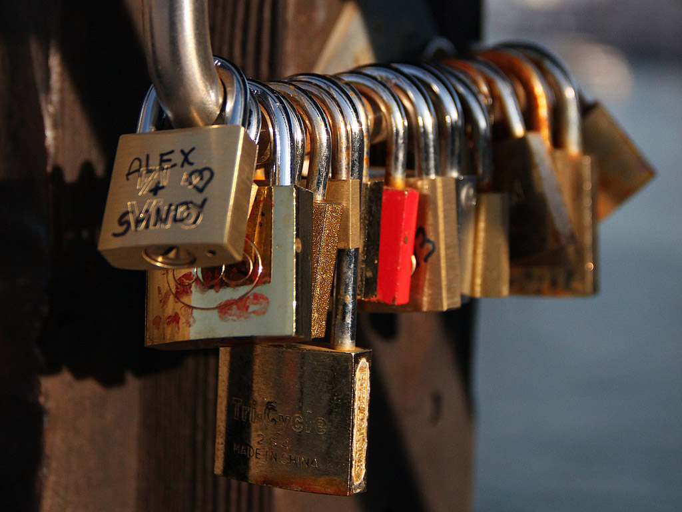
Quick one: depth of the red padlock at (392,191)? -> I'd say 32.0 cm.
Work out how far the padlock body at (225,302) is from the camera's viewpoint. -> The depth is 27.2 cm.
In this picture, how far from the camera is the spot at (254,352)? -> Looks like 30.4 cm.
In terms of distance from the camera, does the padlock at (299,406) exceed the padlock shackle at (475,123)? Return a boolean. -> false
Is it more than 20 cm from the camera to the spot at (7,211)? Return a boolean. -> true
How far is the red padlock at (392,191) away from the padlock body at (225,302)? -> Roughly 7.1 cm in a straight line.
Checking: how far is the small metal ring at (233,300) from my camera right now? -> Close to 27.1 cm.
Camera-to-spot at (174,283) range? -> About 27.9 cm from the camera.
